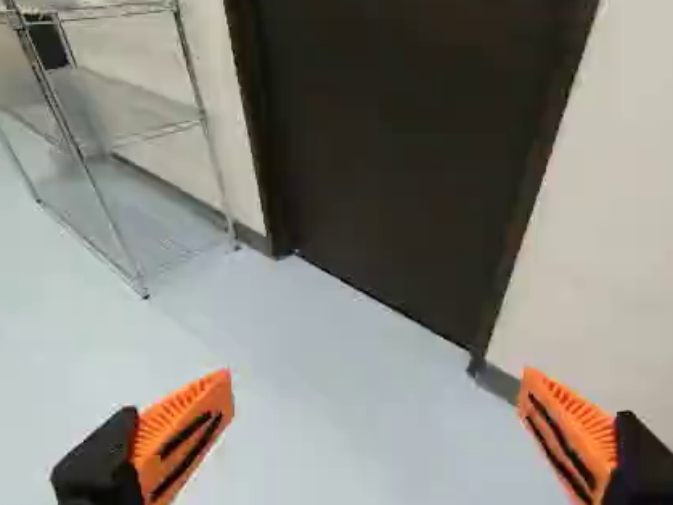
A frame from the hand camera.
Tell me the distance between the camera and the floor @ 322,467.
Approximately 95.8 cm
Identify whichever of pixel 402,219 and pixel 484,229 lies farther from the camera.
Pixel 402,219
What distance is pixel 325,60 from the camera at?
Approximately 110.5 cm
